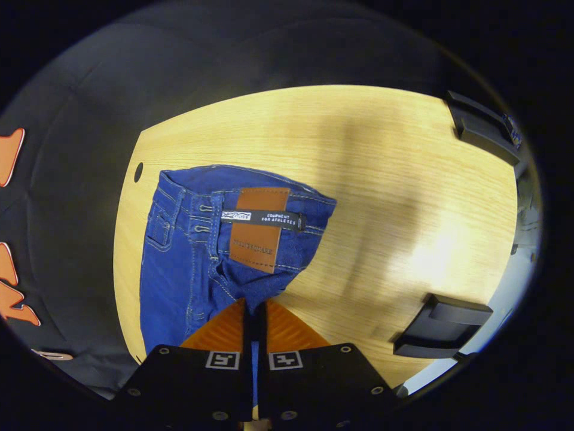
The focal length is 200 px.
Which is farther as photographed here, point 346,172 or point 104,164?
point 104,164

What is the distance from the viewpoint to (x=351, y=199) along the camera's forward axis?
0.149 meters

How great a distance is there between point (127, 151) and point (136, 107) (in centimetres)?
15.8

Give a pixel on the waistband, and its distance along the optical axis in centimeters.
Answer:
(250,181), 18.9 centimeters

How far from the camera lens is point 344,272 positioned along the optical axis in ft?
0.469

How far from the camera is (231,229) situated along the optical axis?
174mm

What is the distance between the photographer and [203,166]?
0.233 m

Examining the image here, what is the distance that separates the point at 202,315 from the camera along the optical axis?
0.601ft

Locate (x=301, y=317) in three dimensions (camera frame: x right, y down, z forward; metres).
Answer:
(0.017, 0.103, 0.151)

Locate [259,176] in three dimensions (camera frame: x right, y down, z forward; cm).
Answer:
(-2.6, -4.4, 18.6)

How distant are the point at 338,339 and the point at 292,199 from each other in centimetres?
14.6

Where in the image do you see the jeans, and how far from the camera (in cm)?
(179, 269), 21.7 cm

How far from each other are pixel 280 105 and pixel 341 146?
100 millimetres

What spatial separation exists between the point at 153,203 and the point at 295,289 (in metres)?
0.289

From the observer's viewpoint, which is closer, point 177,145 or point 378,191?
point 378,191

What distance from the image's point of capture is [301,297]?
0.155 m

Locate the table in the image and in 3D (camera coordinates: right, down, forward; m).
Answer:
(393, 197), at (0.085, -0.016, 0.134)

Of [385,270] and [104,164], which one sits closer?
[385,270]

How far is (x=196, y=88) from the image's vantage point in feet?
1.475

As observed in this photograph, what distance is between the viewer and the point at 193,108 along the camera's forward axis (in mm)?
493
